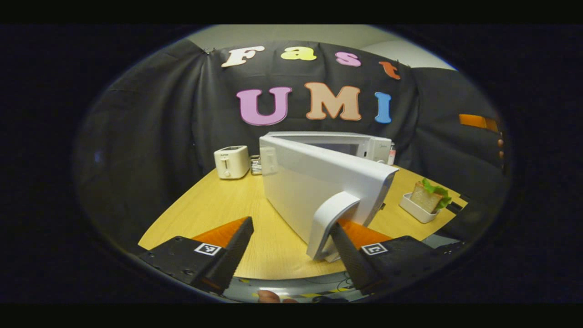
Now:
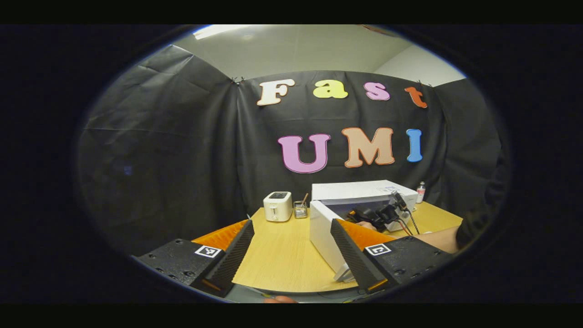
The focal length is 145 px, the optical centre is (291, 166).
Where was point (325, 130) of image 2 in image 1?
[287, 84]
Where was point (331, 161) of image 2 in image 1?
[291, 113]
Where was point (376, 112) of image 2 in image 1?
[344, 74]
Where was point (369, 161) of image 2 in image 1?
[333, 115]
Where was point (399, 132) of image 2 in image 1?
[367, 93]
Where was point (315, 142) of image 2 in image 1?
[276, 94]
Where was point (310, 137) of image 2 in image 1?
[271, 90]
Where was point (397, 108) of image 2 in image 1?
[368, 74]
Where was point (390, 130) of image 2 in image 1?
[357, 89]
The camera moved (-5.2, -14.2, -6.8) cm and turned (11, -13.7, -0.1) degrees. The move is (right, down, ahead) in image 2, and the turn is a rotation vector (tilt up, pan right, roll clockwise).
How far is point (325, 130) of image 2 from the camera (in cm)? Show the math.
In image 1: (287, 84)
Lens distortion: too large to triangulate
Depth by eye: about 84.1 cm
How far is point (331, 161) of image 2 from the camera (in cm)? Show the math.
In image 1: (291, 113)
Lens distortion: too large to triangulate
Depth by eye: about 85.4 cm
